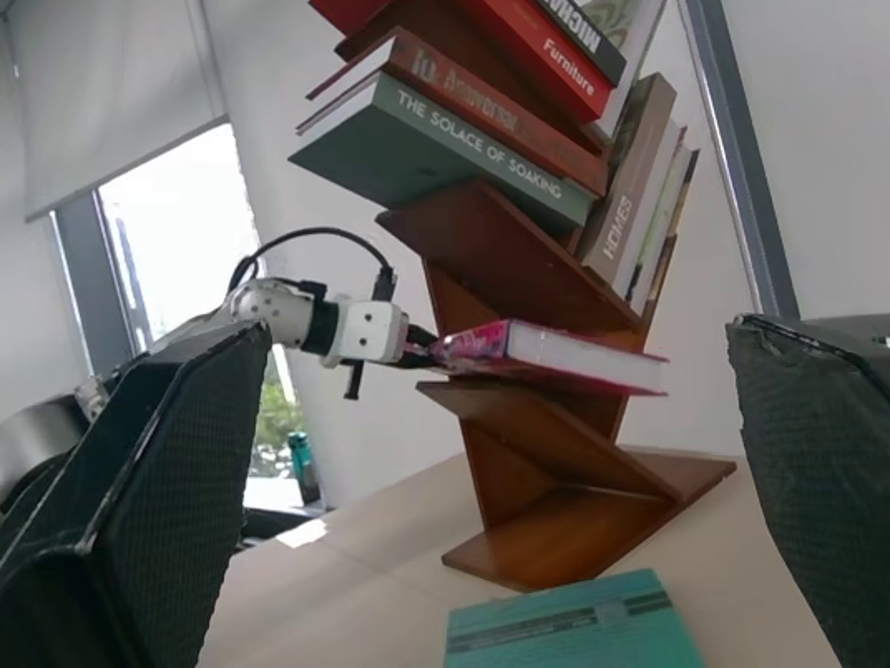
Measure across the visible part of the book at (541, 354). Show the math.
Real size ≈ 18.5 cm
Endpoints: (440, 340), (662, 371)
Size in the image = sqrt((662 - 440)^2 + (371 - 340)^2) = 224 px
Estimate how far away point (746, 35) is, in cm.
82.2
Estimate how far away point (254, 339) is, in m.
0.096
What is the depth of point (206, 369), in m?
0.077
